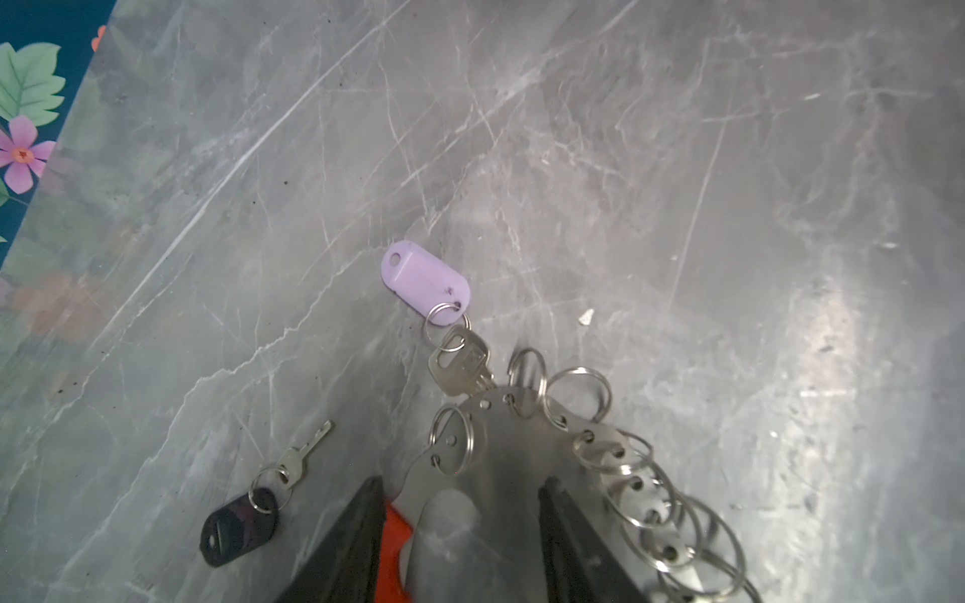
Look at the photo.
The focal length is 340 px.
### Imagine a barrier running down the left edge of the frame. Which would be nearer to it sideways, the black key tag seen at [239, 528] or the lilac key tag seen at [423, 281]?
The black key tag

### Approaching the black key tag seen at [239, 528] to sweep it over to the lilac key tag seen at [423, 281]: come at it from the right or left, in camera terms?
Left

